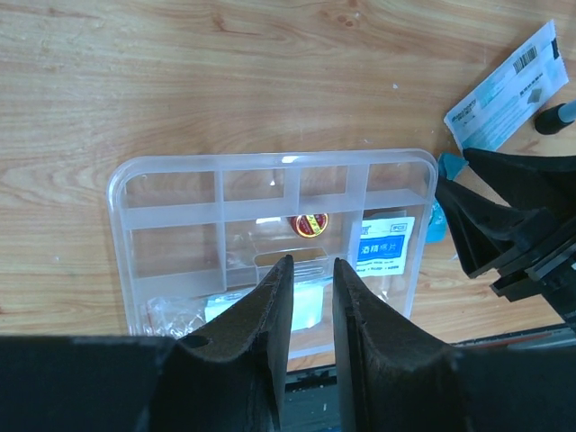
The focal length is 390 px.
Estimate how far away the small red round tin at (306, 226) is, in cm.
27.9
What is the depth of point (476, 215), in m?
0.233
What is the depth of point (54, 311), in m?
0.238
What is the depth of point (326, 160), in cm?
23.0
